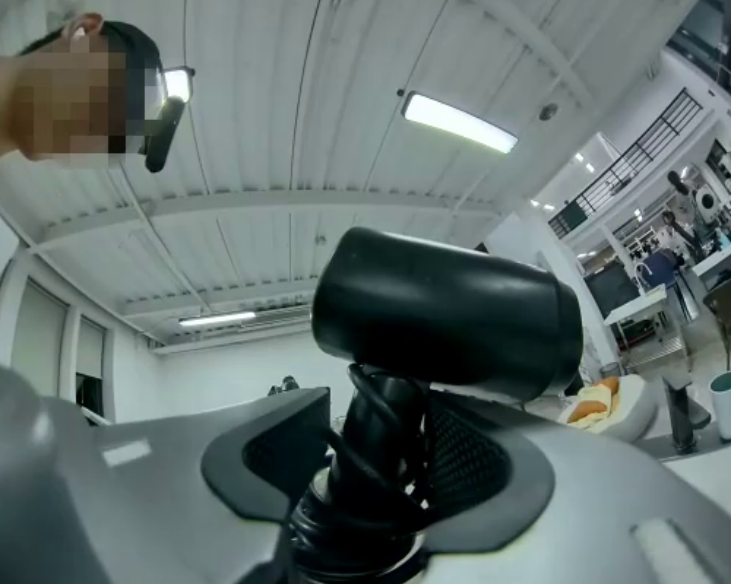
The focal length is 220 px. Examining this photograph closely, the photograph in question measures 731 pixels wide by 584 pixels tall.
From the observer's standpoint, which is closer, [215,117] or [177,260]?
[215,117]

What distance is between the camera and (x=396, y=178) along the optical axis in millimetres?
2152

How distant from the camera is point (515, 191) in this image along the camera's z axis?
256.3 cm

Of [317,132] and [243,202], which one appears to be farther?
[243,202]

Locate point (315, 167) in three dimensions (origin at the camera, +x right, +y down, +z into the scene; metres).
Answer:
(-0.460, -1.108, 1.788)

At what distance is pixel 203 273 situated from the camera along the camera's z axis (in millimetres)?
2622

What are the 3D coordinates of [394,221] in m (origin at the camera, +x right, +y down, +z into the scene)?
(0.371, -0.939, 2.809)

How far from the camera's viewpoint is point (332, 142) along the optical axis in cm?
161.0

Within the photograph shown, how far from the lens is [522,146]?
198.8cm

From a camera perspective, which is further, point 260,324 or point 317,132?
point 260,324

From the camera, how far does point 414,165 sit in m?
2.037

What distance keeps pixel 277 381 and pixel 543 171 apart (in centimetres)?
564.9

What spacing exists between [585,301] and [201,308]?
5231mm

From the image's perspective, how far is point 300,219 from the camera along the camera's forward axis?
2346mm

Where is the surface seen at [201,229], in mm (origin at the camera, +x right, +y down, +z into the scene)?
(-1751, -645, 2011)

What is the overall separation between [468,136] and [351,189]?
47.38 inches

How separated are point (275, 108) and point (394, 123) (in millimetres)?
947

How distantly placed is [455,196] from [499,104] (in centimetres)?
126.4

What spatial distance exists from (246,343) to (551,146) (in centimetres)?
607.2

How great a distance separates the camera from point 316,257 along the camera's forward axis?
3061 mm

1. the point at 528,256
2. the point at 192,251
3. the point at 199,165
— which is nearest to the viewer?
the point at 199,165

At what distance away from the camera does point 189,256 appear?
2254 millimetres

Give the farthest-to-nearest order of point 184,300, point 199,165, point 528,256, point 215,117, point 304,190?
point 528,256
point 184,300
point 304,190
point 199,165
point 215,117
